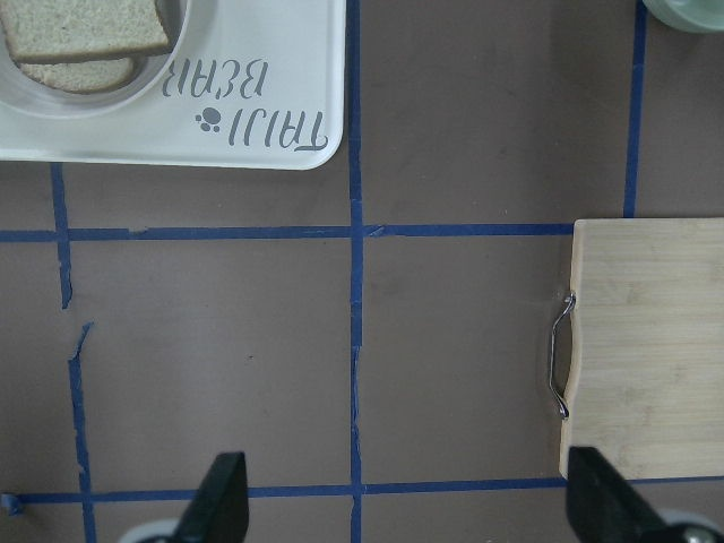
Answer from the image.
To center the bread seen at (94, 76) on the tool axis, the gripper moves 21.7 cm to the left and 18.3 cm up.
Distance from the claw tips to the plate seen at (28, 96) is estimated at 43.0 cm.
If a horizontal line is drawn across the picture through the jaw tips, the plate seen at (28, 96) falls above it.
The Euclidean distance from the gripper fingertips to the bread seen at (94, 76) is 38.0 cm.
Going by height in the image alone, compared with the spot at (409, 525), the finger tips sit higher.
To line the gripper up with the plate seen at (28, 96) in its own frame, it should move 28.2 cm to the left and 17.4 cm up.
